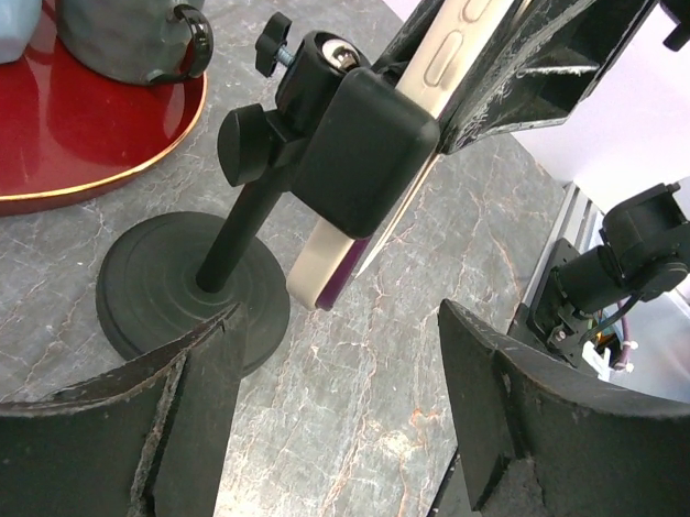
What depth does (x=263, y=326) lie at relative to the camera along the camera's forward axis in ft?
0.868

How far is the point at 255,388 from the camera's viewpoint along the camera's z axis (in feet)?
0.834

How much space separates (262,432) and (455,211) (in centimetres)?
32.3

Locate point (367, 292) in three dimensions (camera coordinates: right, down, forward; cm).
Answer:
(1.7, 2.7, 34.2)

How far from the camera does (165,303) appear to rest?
0.237 meters

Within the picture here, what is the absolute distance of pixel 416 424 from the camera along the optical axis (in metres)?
0.300

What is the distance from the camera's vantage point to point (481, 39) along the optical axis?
8.7 centimetres

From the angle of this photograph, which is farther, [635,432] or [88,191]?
[88,191]

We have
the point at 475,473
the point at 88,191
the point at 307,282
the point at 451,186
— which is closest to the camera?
the point at 475,473

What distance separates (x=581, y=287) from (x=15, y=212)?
48.9 cm

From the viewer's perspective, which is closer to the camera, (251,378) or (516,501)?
(516,501)

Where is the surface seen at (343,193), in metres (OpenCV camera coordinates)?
(0.000, -0.016, 0.104)

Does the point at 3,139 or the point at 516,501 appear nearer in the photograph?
the point at 516,501

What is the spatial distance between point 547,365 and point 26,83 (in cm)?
33.6

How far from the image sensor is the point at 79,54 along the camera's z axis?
29.4cm

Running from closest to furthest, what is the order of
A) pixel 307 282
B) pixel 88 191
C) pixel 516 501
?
pixel 516 501
pixel 307 282
pixel 88 191

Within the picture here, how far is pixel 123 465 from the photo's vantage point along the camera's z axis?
6.8cm

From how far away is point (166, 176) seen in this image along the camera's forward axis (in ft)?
0.980

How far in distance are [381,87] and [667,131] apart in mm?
717

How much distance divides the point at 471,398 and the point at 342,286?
4.9cm

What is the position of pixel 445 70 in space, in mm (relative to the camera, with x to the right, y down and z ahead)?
(21, -40, 91)

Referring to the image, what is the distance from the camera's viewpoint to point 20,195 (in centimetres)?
21.4

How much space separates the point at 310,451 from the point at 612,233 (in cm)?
36.1
